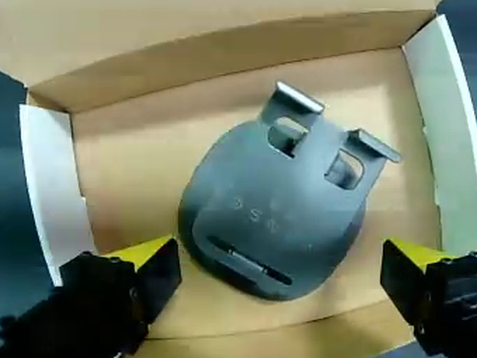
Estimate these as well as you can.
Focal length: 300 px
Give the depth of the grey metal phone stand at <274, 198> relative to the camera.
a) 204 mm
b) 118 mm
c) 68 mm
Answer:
b) 118 mm
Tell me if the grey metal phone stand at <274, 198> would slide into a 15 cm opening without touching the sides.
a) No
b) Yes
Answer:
b) Yes
